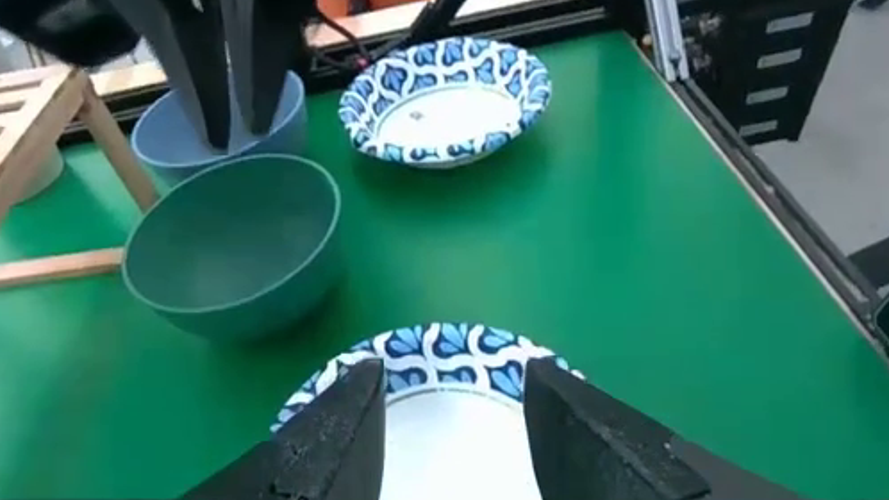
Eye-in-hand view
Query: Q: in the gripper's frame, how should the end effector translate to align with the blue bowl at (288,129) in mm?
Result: 104 mm to the left, 12 mm up.
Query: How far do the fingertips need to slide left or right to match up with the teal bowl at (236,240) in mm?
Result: 140 mm to the left.
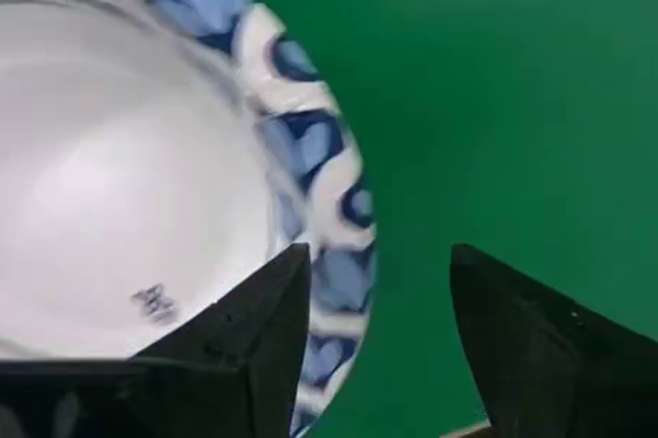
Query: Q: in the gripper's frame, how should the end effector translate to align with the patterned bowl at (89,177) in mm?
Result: 94 mm to the left, 3 mm up.
